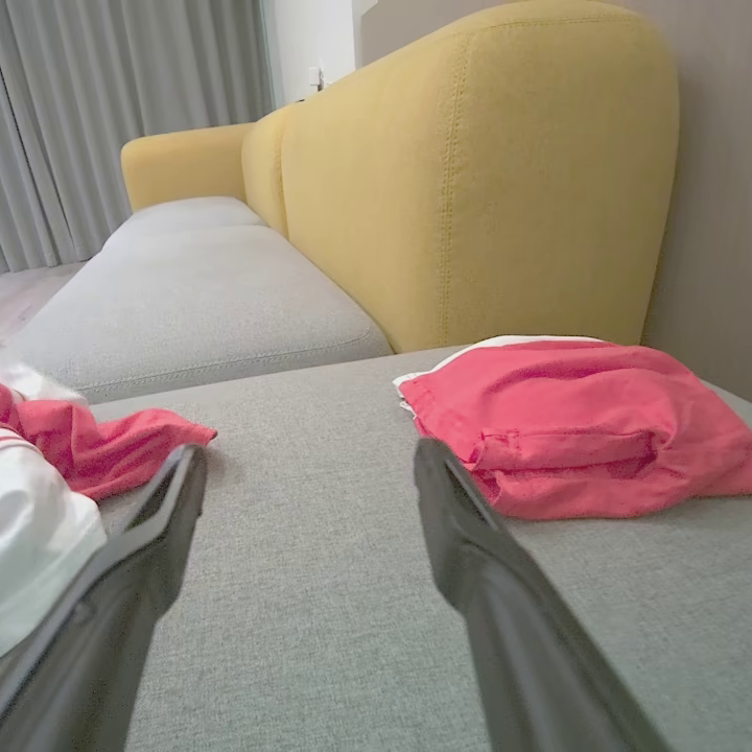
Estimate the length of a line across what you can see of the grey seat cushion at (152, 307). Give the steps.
Physical size ≈ 48.9 cm
Opposite edges: (25, 328), (328, 279)
Size in pixels = sqrt((328 - 25)^2 + (328 - 279)^2) = 307 px
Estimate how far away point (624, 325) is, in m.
0.653
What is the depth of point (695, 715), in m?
0.179
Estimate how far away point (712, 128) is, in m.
0.550
